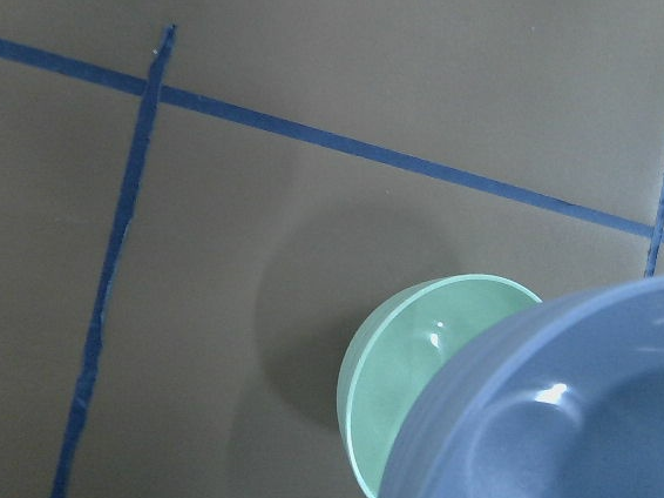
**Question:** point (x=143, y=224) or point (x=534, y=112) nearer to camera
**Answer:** Should be point (x=143, y=224).

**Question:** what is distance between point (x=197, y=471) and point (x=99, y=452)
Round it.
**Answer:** About 6 centimetres, straight-line.

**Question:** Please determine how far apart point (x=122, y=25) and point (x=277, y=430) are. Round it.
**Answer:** About 25 centimetres apart.

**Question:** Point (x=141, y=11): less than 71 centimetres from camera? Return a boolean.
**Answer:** true

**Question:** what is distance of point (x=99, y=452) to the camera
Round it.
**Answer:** Around 30 centimetres.

